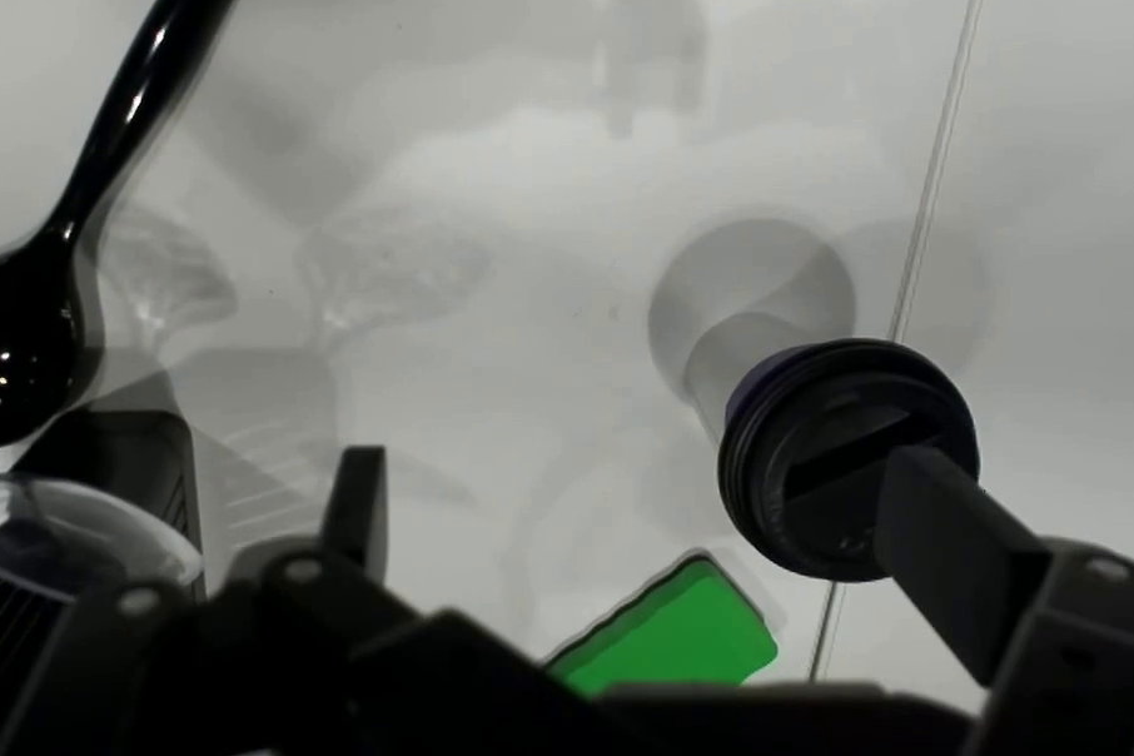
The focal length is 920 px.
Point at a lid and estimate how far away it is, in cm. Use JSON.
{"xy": [809, 466], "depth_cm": 27.5}
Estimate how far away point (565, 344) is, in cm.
36.7
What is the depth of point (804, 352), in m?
0.278
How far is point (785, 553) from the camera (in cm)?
28.2
